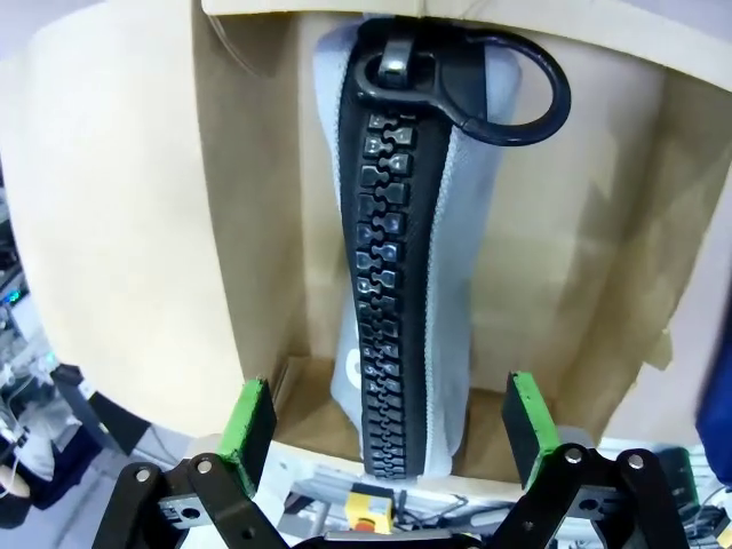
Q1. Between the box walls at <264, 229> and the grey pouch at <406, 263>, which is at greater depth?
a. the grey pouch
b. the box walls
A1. b

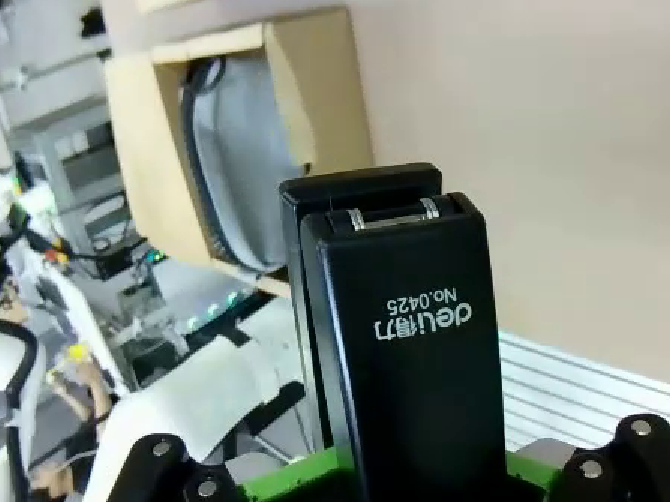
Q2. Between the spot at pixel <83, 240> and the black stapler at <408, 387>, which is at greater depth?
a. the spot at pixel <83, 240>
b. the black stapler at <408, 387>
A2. a

